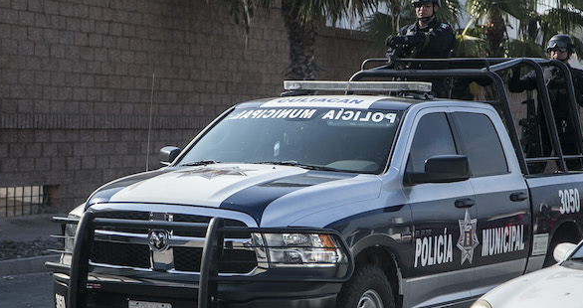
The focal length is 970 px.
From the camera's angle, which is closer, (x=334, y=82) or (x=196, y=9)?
(x=334, y=82)

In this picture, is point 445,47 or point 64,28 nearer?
point 445,47

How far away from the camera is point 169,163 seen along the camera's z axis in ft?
23.4

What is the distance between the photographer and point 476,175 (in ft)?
23.3

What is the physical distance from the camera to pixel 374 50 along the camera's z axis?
20916 millimetres

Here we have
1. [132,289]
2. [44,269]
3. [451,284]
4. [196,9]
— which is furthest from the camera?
[196,9]

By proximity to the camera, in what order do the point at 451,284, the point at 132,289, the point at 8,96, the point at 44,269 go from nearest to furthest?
1. the point at 132,289
2. the point at 451,284
3. the point at 44,269
4. the point at 8,96

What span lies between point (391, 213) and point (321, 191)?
0.58 metres

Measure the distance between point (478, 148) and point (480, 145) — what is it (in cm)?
4

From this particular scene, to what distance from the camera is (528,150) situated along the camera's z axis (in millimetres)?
9009

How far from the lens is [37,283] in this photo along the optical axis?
10.1 meters

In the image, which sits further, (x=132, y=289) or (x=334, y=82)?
(x=334, y=82)

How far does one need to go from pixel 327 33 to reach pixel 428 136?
1423 centimetres

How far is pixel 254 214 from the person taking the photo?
210 inches

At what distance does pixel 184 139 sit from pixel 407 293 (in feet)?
38.8

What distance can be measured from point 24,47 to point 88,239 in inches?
381

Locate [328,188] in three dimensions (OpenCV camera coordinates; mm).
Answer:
(222, 204, 5759)

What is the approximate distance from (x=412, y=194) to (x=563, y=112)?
401 cm

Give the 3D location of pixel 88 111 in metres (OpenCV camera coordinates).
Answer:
(-3.27, -0.68, 15.62)

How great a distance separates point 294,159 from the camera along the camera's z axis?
6500mm

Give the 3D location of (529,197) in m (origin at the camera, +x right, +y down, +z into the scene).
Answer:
(1.86, 0.34, 7.56)

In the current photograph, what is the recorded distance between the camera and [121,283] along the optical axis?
5.42 metres

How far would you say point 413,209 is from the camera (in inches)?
247
